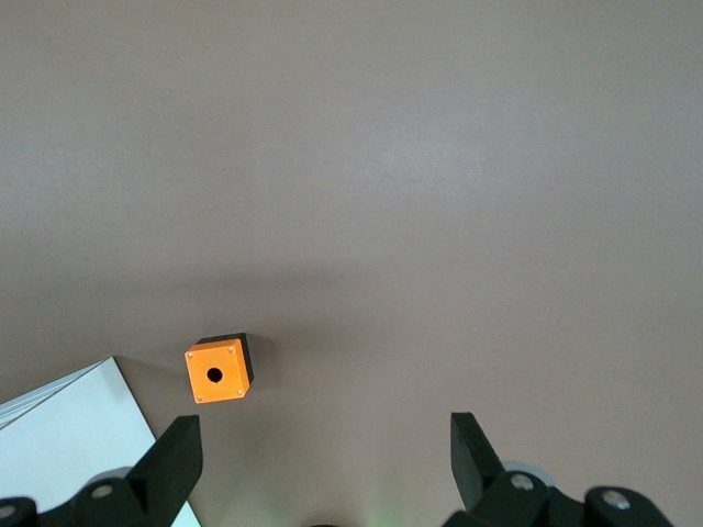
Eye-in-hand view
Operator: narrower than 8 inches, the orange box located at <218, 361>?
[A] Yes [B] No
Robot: A
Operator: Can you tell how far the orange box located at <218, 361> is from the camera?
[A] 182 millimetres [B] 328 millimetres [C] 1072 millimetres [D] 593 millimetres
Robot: D
